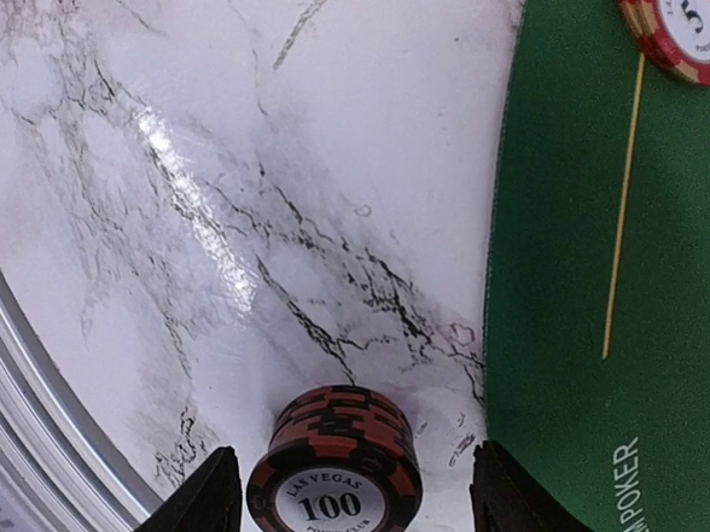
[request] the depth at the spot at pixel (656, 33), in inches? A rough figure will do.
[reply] 3 inches
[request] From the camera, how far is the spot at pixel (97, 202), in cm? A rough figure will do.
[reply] 10 centimetres
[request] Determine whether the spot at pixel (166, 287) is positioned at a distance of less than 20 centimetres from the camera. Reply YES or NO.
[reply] YES
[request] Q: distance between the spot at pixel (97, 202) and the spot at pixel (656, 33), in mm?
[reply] 155 millimetres
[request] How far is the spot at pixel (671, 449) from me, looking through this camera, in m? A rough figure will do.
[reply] 0.11 metres
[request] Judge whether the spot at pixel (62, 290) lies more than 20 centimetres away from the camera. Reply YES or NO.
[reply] NO
